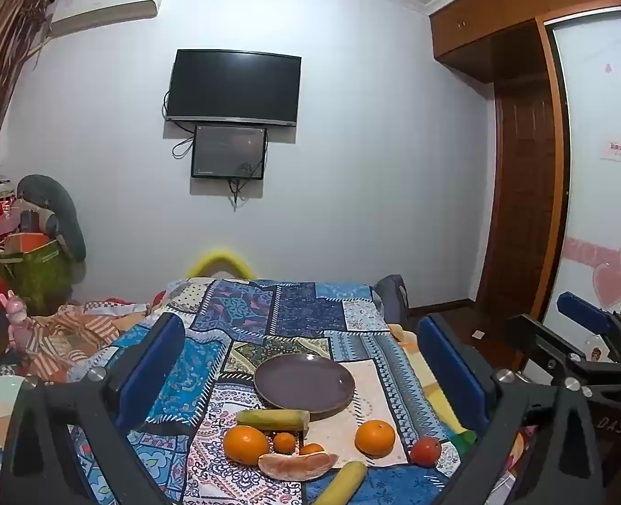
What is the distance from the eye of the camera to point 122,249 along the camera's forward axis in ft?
4.477

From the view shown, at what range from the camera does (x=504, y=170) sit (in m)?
1.798

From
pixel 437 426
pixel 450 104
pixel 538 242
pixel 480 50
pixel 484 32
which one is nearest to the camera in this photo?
pixel 437 426

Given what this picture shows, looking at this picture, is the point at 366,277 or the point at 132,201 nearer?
the point at 132,201

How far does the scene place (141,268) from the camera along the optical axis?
142.5cm

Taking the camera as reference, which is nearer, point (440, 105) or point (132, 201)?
point (132, 201)

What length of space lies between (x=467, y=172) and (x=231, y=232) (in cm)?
180.4

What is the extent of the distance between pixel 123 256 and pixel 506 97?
118.82 inches

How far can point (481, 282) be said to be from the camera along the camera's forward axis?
6.930ft

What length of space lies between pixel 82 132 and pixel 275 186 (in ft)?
4.126

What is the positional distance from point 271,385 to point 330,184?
51.99 inches

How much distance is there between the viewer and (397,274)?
175.7 cm

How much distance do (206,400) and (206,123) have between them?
1.332m

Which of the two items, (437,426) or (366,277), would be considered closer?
(437,426)

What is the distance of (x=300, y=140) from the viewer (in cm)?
150.7

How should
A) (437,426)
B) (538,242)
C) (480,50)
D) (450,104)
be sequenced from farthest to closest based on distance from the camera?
(450,104) > (538,242) > (480,50) > (437,426)

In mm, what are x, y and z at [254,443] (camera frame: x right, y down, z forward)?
(-72, 257, 306)

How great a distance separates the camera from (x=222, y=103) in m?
1.274

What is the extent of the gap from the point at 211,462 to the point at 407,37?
235.6 centimetres

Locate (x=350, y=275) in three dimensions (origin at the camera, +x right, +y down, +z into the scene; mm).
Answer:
(261, 149, 1812)

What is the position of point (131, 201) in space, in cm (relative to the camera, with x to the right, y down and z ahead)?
(-100.4, -27.3, 132.1)

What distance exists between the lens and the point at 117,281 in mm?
1395

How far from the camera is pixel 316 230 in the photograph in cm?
166.8
